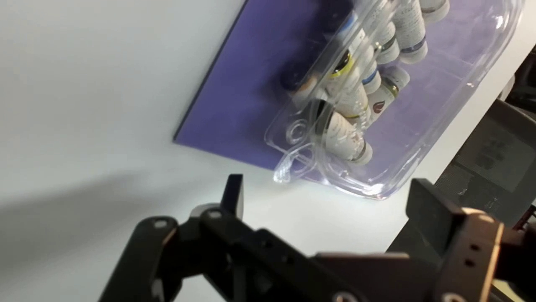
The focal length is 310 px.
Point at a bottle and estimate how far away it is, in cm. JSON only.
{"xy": [395, 79], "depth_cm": 25.8}
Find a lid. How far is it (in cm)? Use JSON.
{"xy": [413, 57], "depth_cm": 25.3}
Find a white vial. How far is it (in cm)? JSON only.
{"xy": [440, 13], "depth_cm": 24.2}
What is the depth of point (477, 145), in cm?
62.2
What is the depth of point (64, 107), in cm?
15.2
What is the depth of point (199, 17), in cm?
16.4
